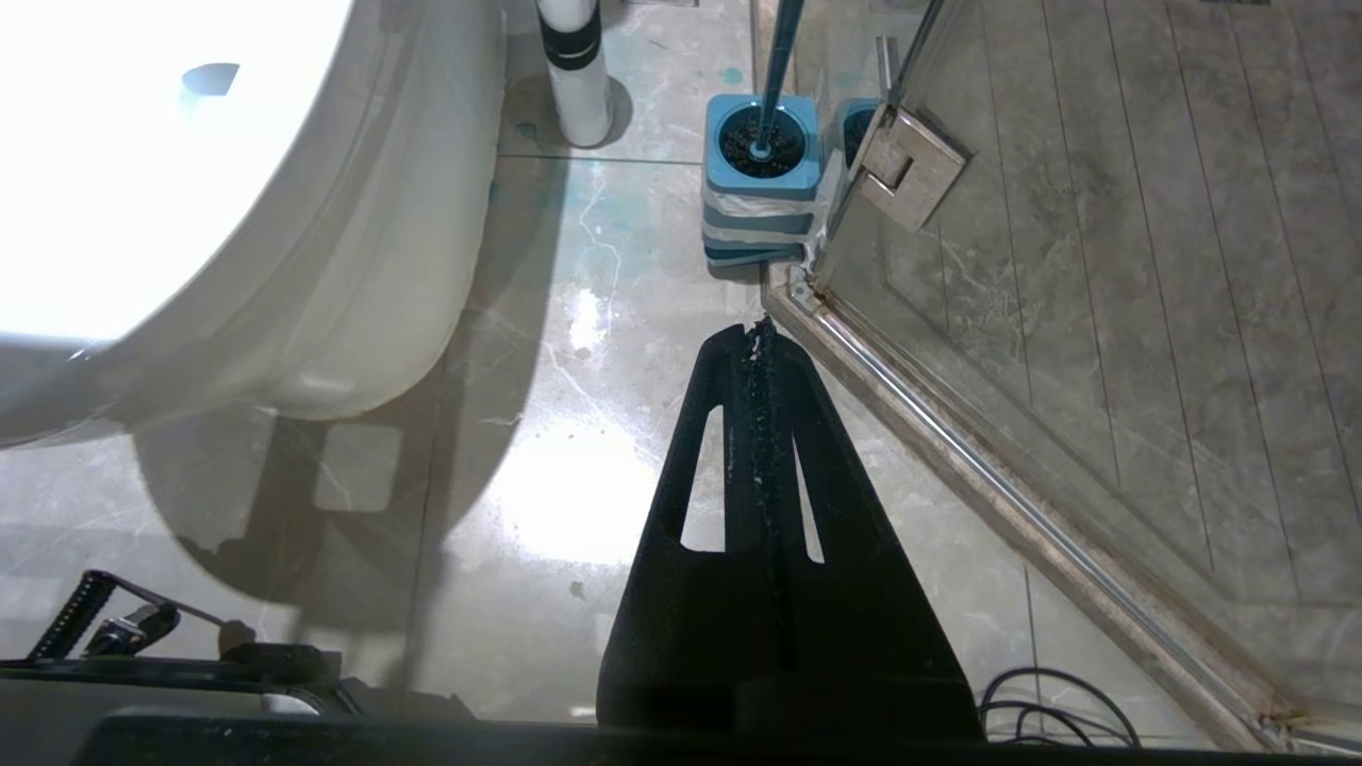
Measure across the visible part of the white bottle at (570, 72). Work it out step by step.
Physical span ≈ 5.5 cm
Edge pixels: (550, 75), (606, 67)
Apparent span = √((606 - 550)² + (75 - 67)²) = 57 px
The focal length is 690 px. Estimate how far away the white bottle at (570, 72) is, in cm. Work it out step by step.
Depth = focal length × physical span / apparent span = 690 × 5.5 / 57 = 66.6 cm
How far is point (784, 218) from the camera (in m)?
0.60
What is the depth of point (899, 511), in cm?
64.8
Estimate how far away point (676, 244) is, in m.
0.74
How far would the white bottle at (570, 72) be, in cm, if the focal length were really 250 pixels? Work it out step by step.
Depth = focal length × physical span / apparent span = 250 × 5.5 / 57 = 24.1 cm
